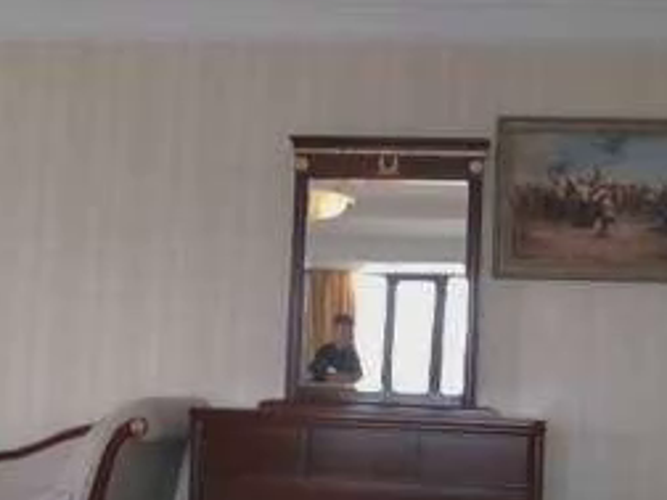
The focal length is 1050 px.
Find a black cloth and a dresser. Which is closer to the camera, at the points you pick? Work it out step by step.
Black cloth: pixel (337, 363), depth ≈ 389.0 cm
Dresser: pixel (361, 490), depth ≈ 341.3 cm
Compare the depths: 341.3 < 389.0
Closer to the camera: dresser
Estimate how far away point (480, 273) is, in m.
3.896
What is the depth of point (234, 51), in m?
4.057
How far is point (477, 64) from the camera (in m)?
3.980
